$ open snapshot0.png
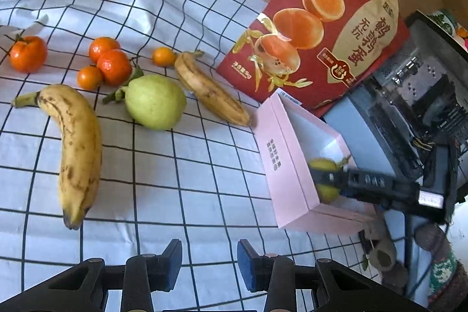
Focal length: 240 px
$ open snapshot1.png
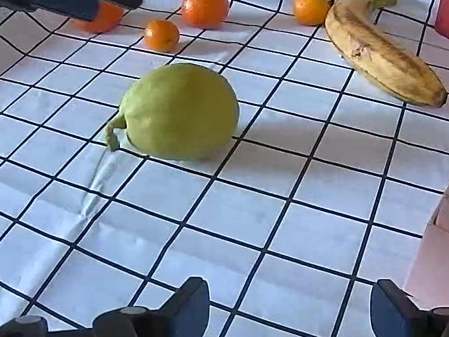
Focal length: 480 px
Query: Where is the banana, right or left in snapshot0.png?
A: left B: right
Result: A
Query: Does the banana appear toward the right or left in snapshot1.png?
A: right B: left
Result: A
